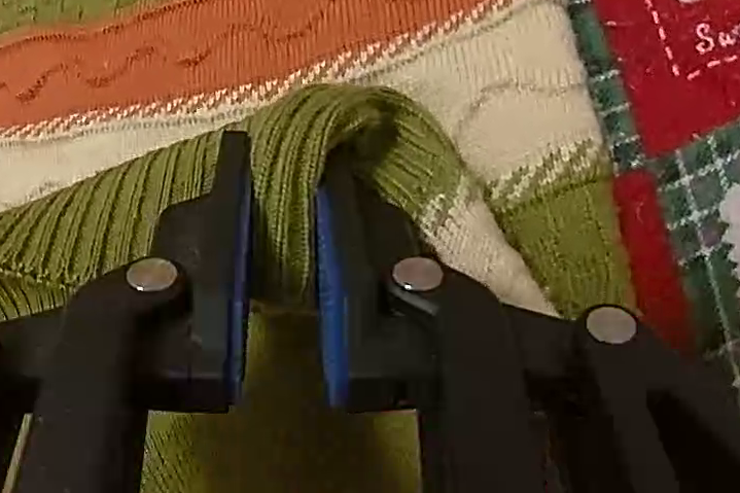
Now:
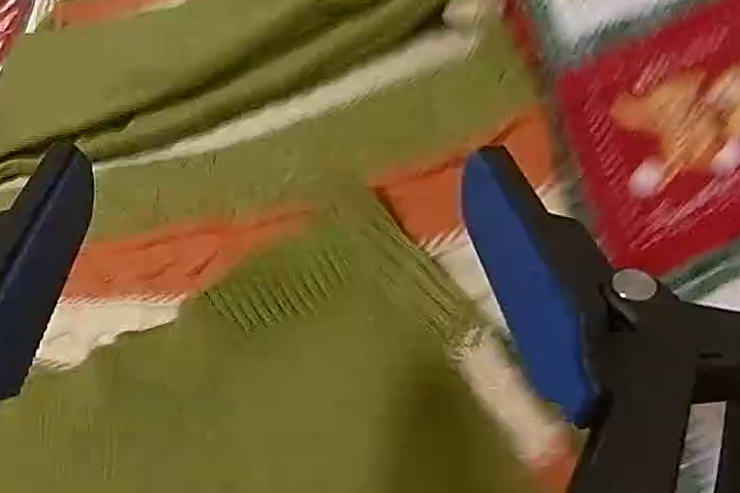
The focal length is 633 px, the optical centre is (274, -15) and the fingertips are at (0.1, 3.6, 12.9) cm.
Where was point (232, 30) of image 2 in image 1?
out of view
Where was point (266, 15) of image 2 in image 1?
out of view
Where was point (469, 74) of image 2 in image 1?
out of view
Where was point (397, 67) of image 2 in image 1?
out of view
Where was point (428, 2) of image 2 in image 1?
out of view
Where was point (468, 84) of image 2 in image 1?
out of view
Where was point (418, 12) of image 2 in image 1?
out of view
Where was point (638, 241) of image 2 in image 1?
[676, 70]
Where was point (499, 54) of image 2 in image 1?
out of view
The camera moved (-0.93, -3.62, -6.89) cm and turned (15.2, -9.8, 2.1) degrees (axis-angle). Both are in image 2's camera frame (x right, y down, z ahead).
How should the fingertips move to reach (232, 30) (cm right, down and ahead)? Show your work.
In image 1: out of view, so can't triangulate
Depth by eye ≈ 35.0 cm
Right of the camera = (x - centre x) × depth / focal length = (232 - 274) × 35.0 / 633 = -2.3 cm
Down from the camera = (y - centre y) × depth / focal length = (30 - (-15)) × 35.0 / 633 = 2.5 cm
Offset = (right, down, depth) - fingertips = (-2.3, 2.5, 35.0) - (0.1, 3.6, 12.9) = (-2.4, -1.1, 22.1) cm
Between the fingers? no
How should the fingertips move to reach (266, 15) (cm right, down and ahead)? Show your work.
In image 1: out of view, so can't triangulate
Depth by eye ≈ 33.8 cm
Right of the camera = (x - centre x) × depth / focal length = (266 - 274) × 33.8 / 633 = -0.4 cm
Down from the camera = (y - centre y) × depth / focal length = (15 - (-15)) × 33.8 / 633 = 1.6 cm
Offset = (right, down, depth) - fingertips = (-0.4, 1.6, 33.8) - (0.1, 3.6, 12.9) = (-0.5, -2.0, 20.9) cm
Between the fingers? no
